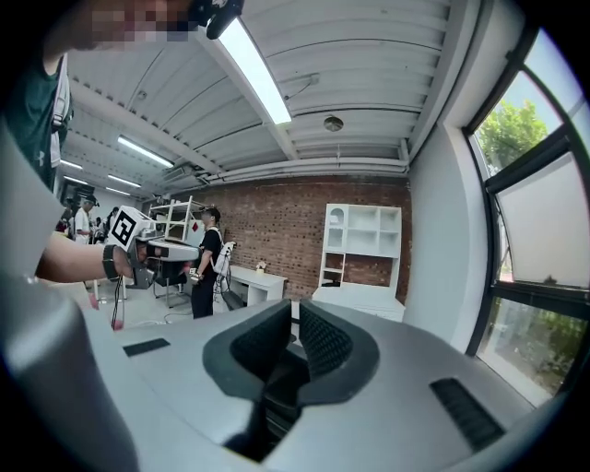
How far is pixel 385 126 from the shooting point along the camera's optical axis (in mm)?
1370

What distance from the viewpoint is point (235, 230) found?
2769mm

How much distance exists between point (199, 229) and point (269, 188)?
1.560 m

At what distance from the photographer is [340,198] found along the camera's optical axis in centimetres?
215.6

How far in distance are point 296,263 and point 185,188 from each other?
4.169m

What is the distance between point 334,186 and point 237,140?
186.6 cm

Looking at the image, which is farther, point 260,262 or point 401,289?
point 260,262

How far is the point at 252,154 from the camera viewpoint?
96.44 inches

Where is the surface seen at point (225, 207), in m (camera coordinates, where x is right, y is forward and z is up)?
(-1.643, 2.961, 0.568)

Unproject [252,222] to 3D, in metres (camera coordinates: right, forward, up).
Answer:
(-0.877, 2.646, 0.194)

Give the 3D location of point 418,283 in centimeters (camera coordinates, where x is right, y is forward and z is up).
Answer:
(157.8, 140.1, -66.5)

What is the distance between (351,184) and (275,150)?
4.894 feet

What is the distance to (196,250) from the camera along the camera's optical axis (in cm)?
24.3

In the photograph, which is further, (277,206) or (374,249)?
(277,206)

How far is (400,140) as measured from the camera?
1.502 m

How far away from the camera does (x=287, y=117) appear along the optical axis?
1.162m

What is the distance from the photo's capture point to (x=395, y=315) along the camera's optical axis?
3.735 feet

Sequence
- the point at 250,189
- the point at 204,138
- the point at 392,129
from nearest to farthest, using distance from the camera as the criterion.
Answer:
the point at 392,129 → the point at 204,138 → the point at 250,189

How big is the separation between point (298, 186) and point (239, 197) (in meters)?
1.354

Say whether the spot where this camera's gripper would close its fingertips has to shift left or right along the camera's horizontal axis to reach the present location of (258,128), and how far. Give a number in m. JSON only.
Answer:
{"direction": "left", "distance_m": 0.571}

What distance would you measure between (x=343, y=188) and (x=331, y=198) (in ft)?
0.864

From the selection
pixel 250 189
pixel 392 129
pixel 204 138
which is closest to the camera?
pixel 392 129

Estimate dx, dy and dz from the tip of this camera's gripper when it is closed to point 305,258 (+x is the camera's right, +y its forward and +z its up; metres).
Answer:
(0.150, 2.106, -0.370)

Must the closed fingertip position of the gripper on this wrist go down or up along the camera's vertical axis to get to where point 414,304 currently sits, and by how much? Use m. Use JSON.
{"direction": "down", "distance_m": 0.900}

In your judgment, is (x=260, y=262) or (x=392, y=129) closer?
(x=392, y=129)

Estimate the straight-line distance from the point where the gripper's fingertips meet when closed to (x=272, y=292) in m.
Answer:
1.861

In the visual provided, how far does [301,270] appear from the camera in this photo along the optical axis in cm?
220.5
